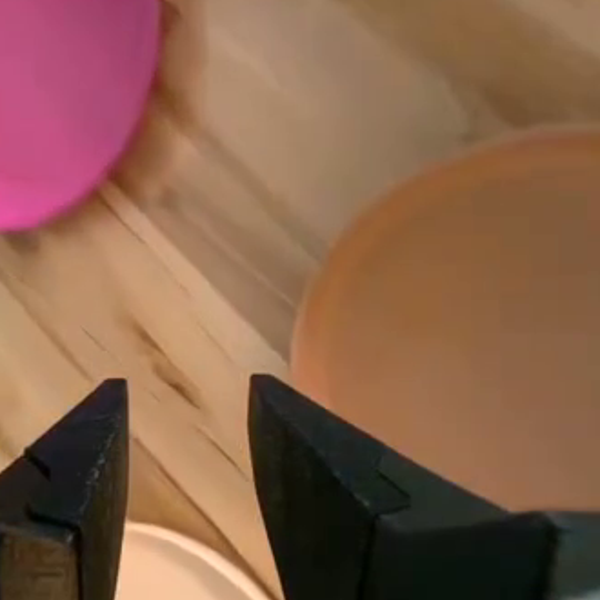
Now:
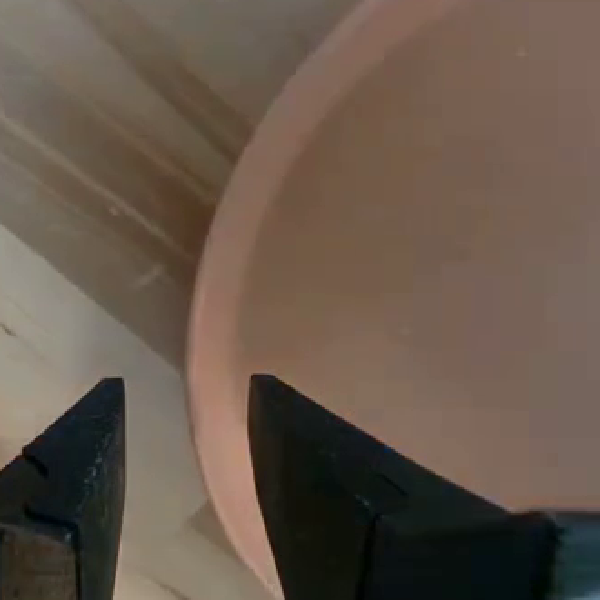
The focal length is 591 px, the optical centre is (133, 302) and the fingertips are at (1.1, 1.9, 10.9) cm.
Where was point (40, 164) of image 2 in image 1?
[235, 265]
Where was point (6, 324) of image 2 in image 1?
[215, 340]
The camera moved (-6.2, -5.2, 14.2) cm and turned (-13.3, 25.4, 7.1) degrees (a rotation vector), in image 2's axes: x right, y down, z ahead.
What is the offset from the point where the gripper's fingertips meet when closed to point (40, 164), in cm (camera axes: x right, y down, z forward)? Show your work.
Match in image 1: (235, 265)
Lens distortion: small
Corrected for the turn = (235, 265) rotated by (13.3, -25.4, -7.1) degrees = (-49, 122)
Disparity in x = -49 - 40 = -89 px
Pixels from centre = -49 - 133 = -182 px
Depth = (focal length * move right - pixels from centre * move ahead) / disparity = (591 * (-6.2) - (-182) * 14.2) / (-89) = (-3664.2 - (-2584.4)) / (-89) = -1079.8 / (-89) = 12.1 cm
Right of the camera = (x - centre x) * depth / focal length = (40 - 133) * 12.1 / 591 = -1.9 cm
Down from the camera = (y - centre y) * depth / focal length = (164 - 302) * 12.1 / 591 = -2.8 cm
From the fingertips = (right, down, depth) - fingertips = (-1.9, -2.8, 12.1) - (1.1, 1.9, 10.9) = (-3.0, -4.7, 1.2) cm
Between the fingers? no
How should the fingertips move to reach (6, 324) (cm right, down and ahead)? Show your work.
Match in image 1: (215, 340)
Lens distortion: small
Corrected for the turn = (215, 340) rotated by (13.3, -25.4, -7.1) degrees = (-59, 205)
Disparity in y = 205 - 324 = -119 px
Pixels from centre = 205 - 302 = -97 px
Depth = (focal length * move down - pixels from centre * move ahead) / disparity = (591 * (-5.2) - (-97) * 14.2) / (-119) = (-3073.2 - (-1377.4)) / (-119) = -1695.8 / (-119) = 14.3 cm
Right of the camera = (x - centre x) * depth / focal length = (6 - 133) * 14.3 / 591 = -3.1 cm
Down from the camera = (y - centre y) * depth / focal length = (324 - 302) * 14.3 / 591 = 0.5 cm
From the fingertips = (right, down, depth) - fingertips = (-3.1, 0.5, 14.3) - (1.1, 1.9, 10.9) = (-4.2, -1.4, 3.4) cm
Between the fingers? no
